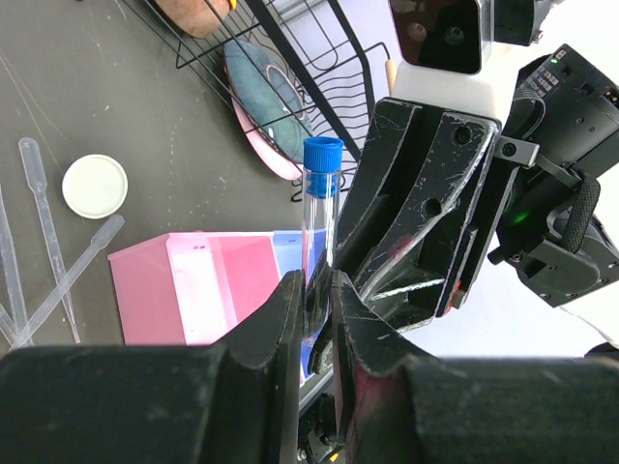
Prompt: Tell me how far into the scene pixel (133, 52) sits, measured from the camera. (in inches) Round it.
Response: The camera is 16in from pixel (133, 52).

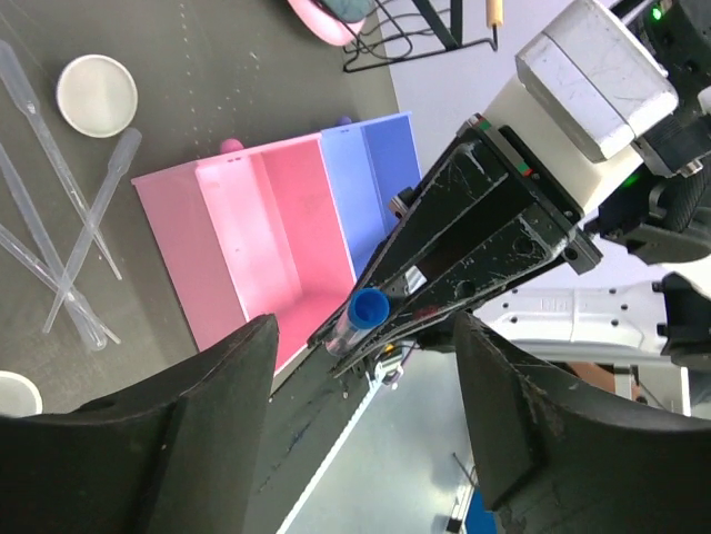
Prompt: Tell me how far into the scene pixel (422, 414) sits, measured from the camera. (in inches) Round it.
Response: The camera is 29in from pixel (422, 414).

